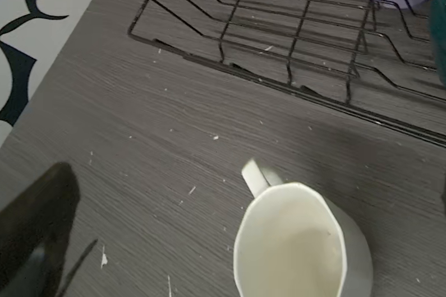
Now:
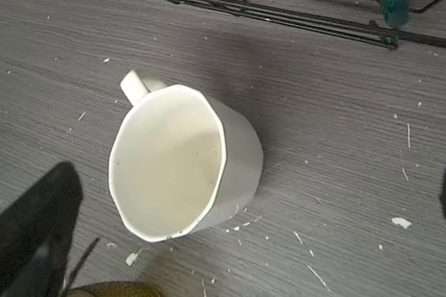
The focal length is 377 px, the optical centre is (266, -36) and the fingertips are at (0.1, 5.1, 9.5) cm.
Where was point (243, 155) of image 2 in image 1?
[357, 265]
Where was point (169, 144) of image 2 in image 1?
[282, 238]
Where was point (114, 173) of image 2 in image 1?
[238, 264]
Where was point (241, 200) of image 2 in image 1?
out of view
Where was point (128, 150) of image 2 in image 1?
[249, 240]
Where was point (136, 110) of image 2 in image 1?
[258, 201]
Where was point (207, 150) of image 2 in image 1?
[314, 248]
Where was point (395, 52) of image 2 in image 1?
out of view
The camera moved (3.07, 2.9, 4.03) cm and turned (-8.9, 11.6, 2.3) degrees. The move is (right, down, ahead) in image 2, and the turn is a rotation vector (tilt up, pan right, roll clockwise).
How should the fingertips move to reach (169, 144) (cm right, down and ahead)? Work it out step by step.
Same point in image 1: (282, 238)
Lens distortion: small
With the camera's turn undone = (282, 238) rotated by (8.9, -11.6, -2.3) degrees = (216, 160)
Disparity in x = 216 - 169 = 47 px
Pixels from centre = 216 - 266 = -50 px
Depth = (focal length * move right - pixels from centre * move ahead) / disparity = (377 * 3.07 - (-50) * 4.03) / 47 = (1157.39 - (-201.5)) / 47 = 1358.89 / 47 = 28.9 cm
Right of the camera ~ -7.4 cm
Down from the camera ~ 12.9 cm
From the fingertips = (right, down, depth) - fingertips = (-7.4, 12.9, 28.9) - (0.1, 5.1, 9.5) = (-7.5, 7.8, 19.4) cm
Between the fingers? no
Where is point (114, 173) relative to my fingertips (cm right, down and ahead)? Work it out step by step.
Same point in image 1: (238, 264)
Lens distortion: small
With the camera's turn undone = (238, 264) rotated by (8.9, -11.6, -2.3) degrees = (176, 188)
Disparity in x = 176 - 114 = 62 px
Pixels from centre = 176 - 266 = -90 px
Depth = (focal length * move right - pixels from centre * move ahead) / disparity = (377 * 3.07 - (-90) * 4.03) / 62 = (1157.39 - (-362.7)) / 62 = 1520.09 / 62 = 24.5 cm
Right of the camera ~ -9.9 cm
Down from the camera ~ 12.7 cm
From the fingertips = (right, down, depth) - fingertips = (-9.9, 12.7, 24.5) - (0.1, 5.1, 9.5) = (-10.0, 7.6, 15.0) cm
Between the fingers? no
